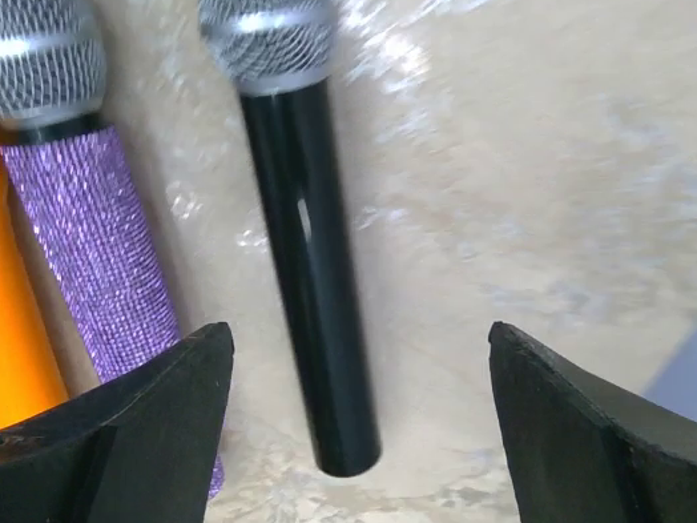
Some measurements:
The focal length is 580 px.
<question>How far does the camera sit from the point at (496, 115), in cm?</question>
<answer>25.9 cm</answer>
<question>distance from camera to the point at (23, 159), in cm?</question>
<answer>20.6 cm</answer>
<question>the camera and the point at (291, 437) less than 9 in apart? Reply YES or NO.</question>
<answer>NO</answer>
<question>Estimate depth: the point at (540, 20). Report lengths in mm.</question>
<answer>246 mm</answer>
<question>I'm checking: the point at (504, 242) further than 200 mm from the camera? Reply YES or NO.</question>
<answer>YES</answer>
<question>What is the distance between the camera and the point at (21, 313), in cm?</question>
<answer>24.0 cm</answer>
